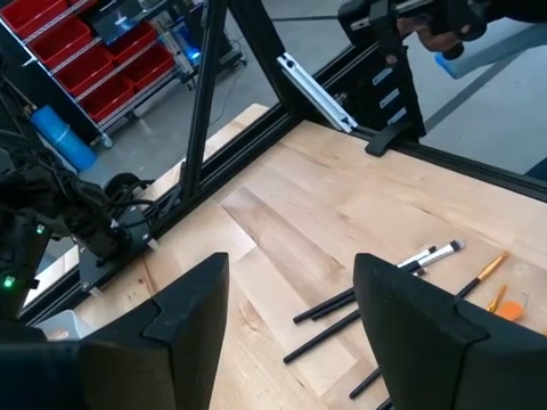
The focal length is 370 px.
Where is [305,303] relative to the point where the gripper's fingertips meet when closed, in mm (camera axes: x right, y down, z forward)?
(24, 73, 239)

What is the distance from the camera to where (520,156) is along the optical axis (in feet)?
4.537

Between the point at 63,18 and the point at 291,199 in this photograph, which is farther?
the point at 63,18

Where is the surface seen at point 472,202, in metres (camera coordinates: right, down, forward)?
(0.181, -0.003, 0.341)

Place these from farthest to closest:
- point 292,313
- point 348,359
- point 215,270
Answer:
point 292,313, point 348,359, point 215,270

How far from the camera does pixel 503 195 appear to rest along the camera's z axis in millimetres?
331

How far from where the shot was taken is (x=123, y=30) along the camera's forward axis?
139.27 inches

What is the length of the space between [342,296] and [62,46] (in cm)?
423.1

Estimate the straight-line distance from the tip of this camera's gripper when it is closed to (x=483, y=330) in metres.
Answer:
0.056

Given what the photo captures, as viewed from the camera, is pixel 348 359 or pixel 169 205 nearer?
pixel 348 359

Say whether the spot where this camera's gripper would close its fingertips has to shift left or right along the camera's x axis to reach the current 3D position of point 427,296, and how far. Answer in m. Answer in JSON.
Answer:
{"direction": "right", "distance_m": 0.025}

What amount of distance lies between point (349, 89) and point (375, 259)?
56.0cm

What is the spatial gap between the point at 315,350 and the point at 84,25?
4.228m

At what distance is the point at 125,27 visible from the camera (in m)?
3.533

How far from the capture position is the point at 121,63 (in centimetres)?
367.6

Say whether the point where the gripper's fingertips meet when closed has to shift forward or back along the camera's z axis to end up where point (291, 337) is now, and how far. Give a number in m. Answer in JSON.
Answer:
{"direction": "forward", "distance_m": 0.220}

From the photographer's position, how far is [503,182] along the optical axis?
0.342 metres

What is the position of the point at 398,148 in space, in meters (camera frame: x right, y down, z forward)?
(0.147, -0.067, 0.442)

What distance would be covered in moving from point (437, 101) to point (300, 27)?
231.6cm

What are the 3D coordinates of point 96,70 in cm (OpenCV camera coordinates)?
(-181.6, -138.4, 370.5)

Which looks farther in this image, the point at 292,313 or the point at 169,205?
the point at 169,205

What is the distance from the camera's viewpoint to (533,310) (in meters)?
0.257

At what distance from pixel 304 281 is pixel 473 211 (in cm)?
16.7

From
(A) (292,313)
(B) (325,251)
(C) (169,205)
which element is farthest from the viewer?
(C) (169,205)

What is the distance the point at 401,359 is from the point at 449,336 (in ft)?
0.066

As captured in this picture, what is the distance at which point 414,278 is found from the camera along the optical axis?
0.280 ft

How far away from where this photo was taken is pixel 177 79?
392.4 cm
